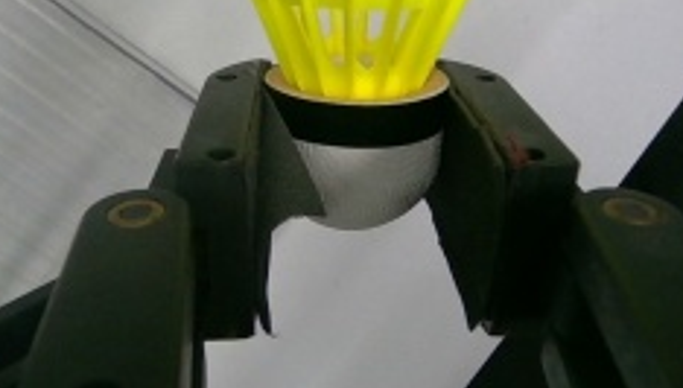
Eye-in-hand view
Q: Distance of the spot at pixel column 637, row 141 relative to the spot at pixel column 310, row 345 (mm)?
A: 145 mm
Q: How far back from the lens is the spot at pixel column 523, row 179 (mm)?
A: 77 mm
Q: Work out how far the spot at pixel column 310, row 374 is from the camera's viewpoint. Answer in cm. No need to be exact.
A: 23 cm
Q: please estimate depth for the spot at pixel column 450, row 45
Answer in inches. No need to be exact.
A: 9 in
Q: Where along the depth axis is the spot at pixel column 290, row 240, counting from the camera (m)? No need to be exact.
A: 0.22 m
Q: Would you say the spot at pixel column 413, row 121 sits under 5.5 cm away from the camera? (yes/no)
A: No
